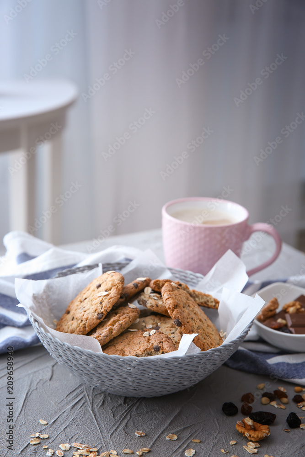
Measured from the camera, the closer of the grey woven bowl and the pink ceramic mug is the grey woven bowl.
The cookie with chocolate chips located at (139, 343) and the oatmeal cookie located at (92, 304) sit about 2.3 inches from each other.
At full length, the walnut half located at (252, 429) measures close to 1.1 inches.
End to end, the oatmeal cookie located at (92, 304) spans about 2.8 inches.
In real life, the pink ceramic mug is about 5.2 inches long.
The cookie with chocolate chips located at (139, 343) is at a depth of 21.3 inches.
